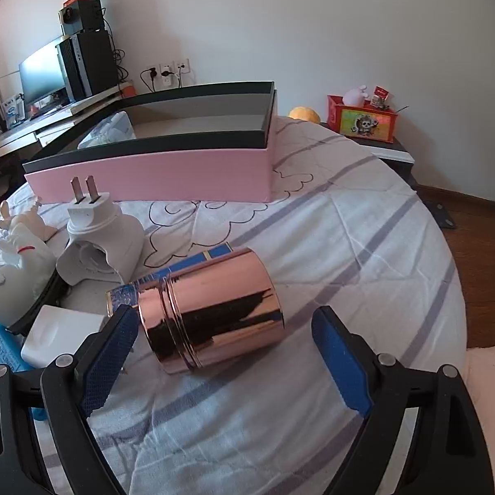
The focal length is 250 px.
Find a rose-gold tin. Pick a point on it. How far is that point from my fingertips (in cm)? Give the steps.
Where the fingertips would meet: pixel (225, 312), depth ≈ 12.9 cm
Rose-gold tin: pixel (215, 310), depth ≈ 9.6 cm
Forward = object depth - fingertip depth = 9.6 - 12.9 = -3.3 cm
Right of the fingertips ≈ -0.4 cm
Down from the fingertips ≈ -1.0 cm
Distance = √(forward² + right² + down²) = √((-3.3)² + (-0.4)² + (-1.0)²) = 3.5 cm
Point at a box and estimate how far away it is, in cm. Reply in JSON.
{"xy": [356, 123], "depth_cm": 97.1}
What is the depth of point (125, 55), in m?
1.093
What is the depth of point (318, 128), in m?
0.302
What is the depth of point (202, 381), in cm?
10.4
